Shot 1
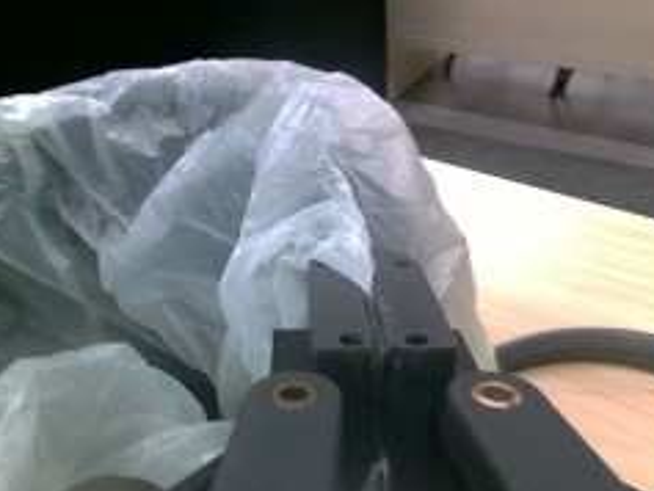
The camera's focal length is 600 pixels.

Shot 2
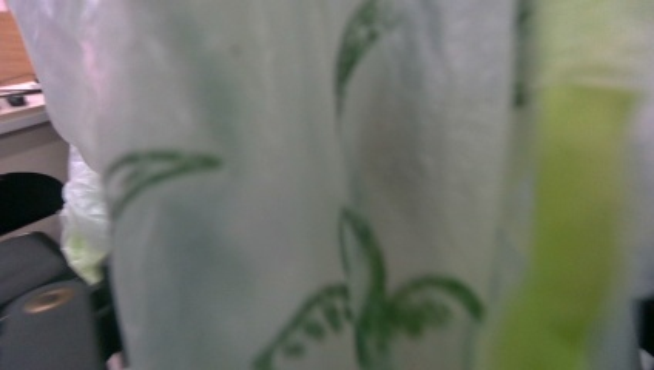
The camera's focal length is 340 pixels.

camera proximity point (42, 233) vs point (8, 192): point (8, 192)
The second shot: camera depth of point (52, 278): 93.1 centimetres
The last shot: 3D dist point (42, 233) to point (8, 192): 45.6 centimetres
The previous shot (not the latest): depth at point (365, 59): 160.5 centimetres
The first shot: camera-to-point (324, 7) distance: 156.9 centimetres
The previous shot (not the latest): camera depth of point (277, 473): 5.7 centimetres
